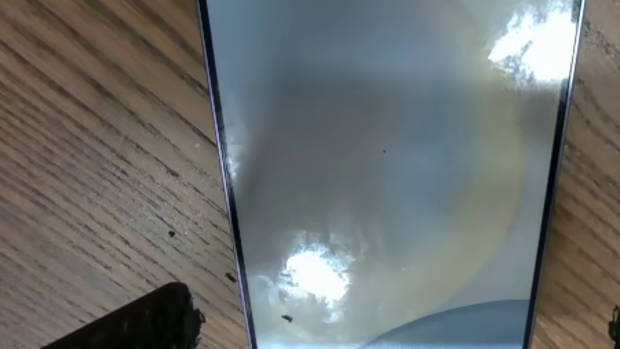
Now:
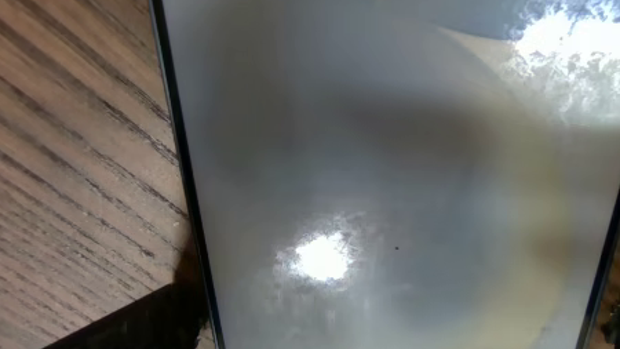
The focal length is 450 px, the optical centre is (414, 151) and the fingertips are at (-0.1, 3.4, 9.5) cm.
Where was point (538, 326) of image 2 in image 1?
[502, 225]
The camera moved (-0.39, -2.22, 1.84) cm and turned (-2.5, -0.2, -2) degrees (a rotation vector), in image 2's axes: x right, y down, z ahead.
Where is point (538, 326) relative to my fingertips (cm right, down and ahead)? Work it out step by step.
Same point in image 1: (502, 225)
Lens distortion: small
With the camera's turn undone = (502, 225) rotated by (2.5, 0.2, 2) degrees = (501, 208)
Disparity in y = 208 - 326 = -118 px
Pixels from centre = 208 - 151 = 57 px
Depth = (focal length * move down - pixels from centre * move ahead) / disparity = (450 * (-2.22) - 57 * 1.84) / (-118) = (-999 - 104.88) / (-118) = -1103.88 / (-118) = 9.4 cm
Right of the camera = (x - centre x) * depth / focal length = (538 - 414) * 9.4 / 450 = 2.6 cm
Down from the camera = (y - centre y) * depth / focal length = (326 - 151) * 9.4 / 450 = 3.7 cm
From the fingertips = (right, down, depth) - fingertips = (2.6, 3.7, 9.4) - (-0.1, 3.4, 9.5) = (2.7, 0.3, -0.1) cm
If I closed now, would that point be between the fingertips? maybe
